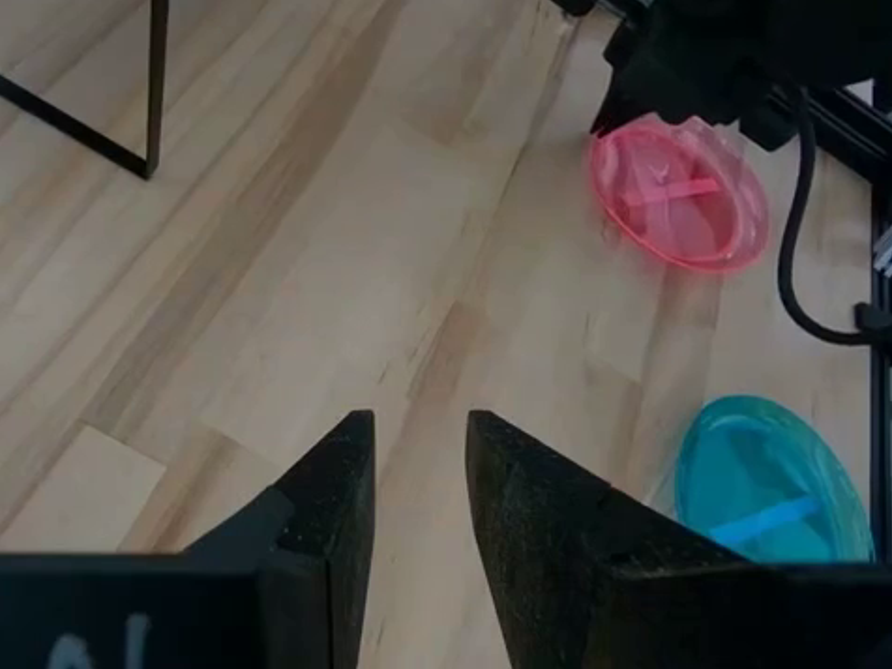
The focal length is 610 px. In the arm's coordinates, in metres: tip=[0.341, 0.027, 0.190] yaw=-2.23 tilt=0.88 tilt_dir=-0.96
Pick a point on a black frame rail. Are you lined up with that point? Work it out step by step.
Black frame rail: pixel (139, 163)
Spot straight below the gripper: (253, 569)
Offset right in the image ≈ -0.083 m
Offset up in the image ≈ 0.202 m
Image right, in the arm's axes = (cos(yaw), sin(yaw)) = (cos(-2.23), sin(-2.23)) = (-0.612, -0.790)
Image up, in the arm's axes = (-sin(yaw), cos(yaw)) = (0.790, -0.612)
Move = offset right × image right + offset up × image up = -0.083 × (-0.612, -0.790) + 0.202 × (0.790, -0.612) = (0.210, -0.058) m
Target = tip + move = (0.341, 0.027) + (0.210, -0.058) = (0.551, -0.031) m
Distance to move = √(0.210² + (-0.058)²) = 0.218 m
Lined up (within 0.02 m)? 0.218 ≥ 0.02, so no
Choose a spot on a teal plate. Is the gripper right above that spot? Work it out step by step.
Teal plate: pixel (769, 501)
Spot straight below the gripper: (253, 569)
Offset right in the image ≈ 0.332 m
Offset up in the image ≈ 0.053 m
Image right, in the arm's axes = (cos(yaw), sin(yaw)) = (cos(-2.23), sin(-2.23)) = (-0.612, -0.790)
Image up, in the arm's axes = (-sin(yaw), cos(yaw)) = (0.790, -0.612)
Move = offset right × image right + offset up × image up = 0.332 × (-0.612, -0.790) + 0.053 × (0.790, -0.612) = (-0.161, -0.295) m
Target = tip + move = (0.341, 0.027) + (-0.161, -0.295) = (0.180, -0.268) m
Distance to move = √((-0.161)² + (-0.295)²) = 0.336 m
Lined up (within 0.02 m)? 0.336 ≥ 0.02, so no
